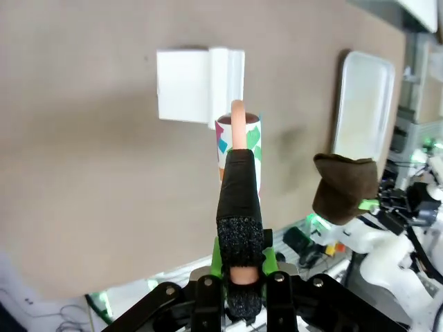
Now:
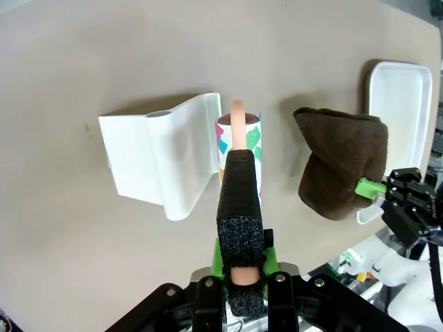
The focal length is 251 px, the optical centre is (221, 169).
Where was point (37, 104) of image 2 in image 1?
[108, 33]
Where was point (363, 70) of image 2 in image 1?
[339, 55]
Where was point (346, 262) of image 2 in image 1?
[316, 231]
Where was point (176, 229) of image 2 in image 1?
[197, 157]
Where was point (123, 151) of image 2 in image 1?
[176, 78]
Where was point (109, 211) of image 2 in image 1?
[147, 133]
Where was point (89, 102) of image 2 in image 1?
[152, 40]
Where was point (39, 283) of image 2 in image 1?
[60, 209]
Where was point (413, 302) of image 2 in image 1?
[383, 262]
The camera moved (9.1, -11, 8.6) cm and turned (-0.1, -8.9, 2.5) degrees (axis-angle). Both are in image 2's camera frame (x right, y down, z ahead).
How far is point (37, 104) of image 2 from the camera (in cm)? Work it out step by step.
Match in image 1: (108, 33)
Lens distortion: too large to triangulate
Depth ≈ 22.6 cm
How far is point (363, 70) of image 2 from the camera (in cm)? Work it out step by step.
Match in image 1: (339, 55)
Lens distortion: too large to triangulate
Depth ≈ 38.3 cm
